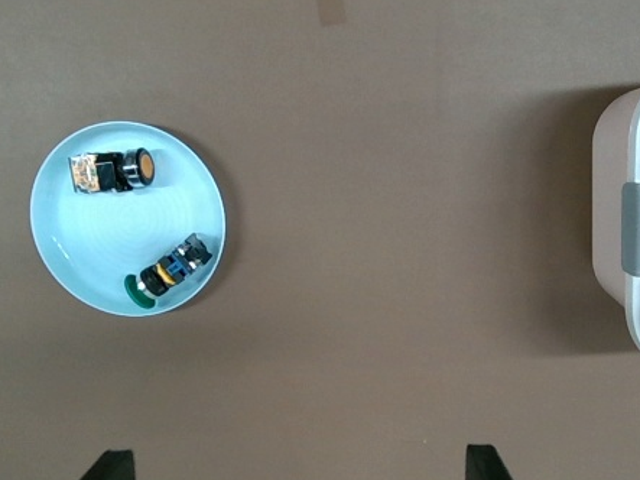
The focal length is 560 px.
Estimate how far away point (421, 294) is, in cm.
54.5
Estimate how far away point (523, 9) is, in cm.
49.1
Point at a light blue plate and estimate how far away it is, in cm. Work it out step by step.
Location: (96, 240)
Endpoints: (31, 219), (224, 219)
Size in pixels = 224 - 31 = 193 px
True size: about 18.2 cm
Distance from the camera = focal length * true size / size in pixels = 560 * 18.2 / 193 = 52.8 cm
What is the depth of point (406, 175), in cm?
52.3
